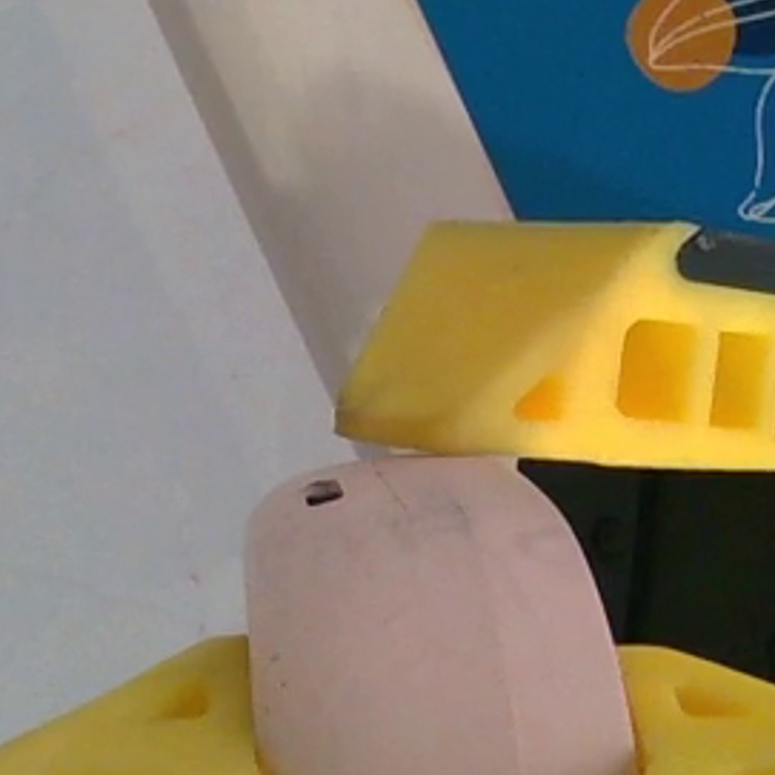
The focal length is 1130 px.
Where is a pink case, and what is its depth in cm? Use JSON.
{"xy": [427, 756], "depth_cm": 6.9}
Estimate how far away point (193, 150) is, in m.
0.64
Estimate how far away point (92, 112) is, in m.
0.56
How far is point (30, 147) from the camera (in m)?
0.51
